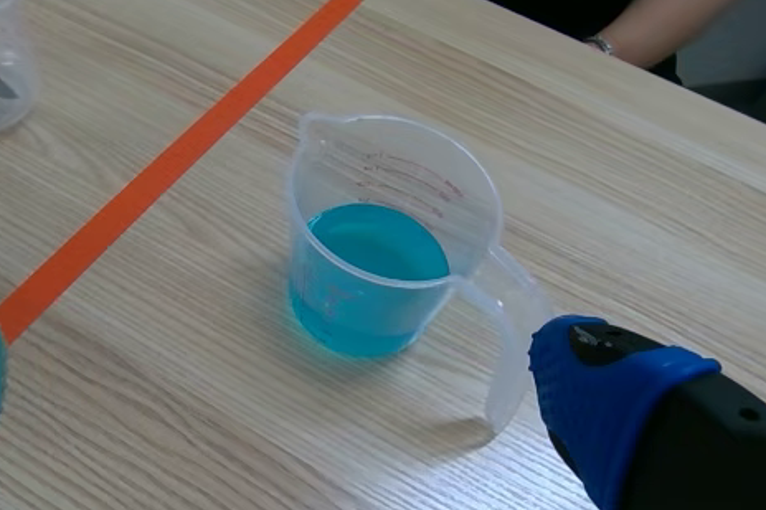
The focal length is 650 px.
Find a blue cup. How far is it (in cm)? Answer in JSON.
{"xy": [385, 245], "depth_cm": 33.9}
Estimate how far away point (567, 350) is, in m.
0.10
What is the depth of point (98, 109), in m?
0.39
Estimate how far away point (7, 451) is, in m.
0.28
